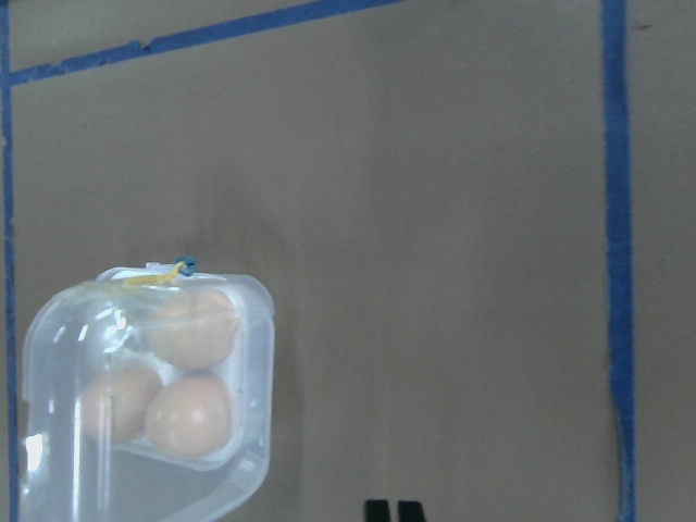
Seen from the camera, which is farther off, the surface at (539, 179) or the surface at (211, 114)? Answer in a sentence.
My answer is the surface at (211, 114).

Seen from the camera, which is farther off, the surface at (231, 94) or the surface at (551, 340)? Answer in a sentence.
My answer is the surface at (231, 94).

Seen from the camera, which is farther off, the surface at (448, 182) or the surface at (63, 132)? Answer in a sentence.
My answer is the surface at (63, 132).

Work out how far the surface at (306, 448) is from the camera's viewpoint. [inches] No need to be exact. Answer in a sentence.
Its depth is about 11 inches.

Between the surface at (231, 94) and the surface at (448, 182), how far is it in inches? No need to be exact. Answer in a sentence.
It's about 5 inches.

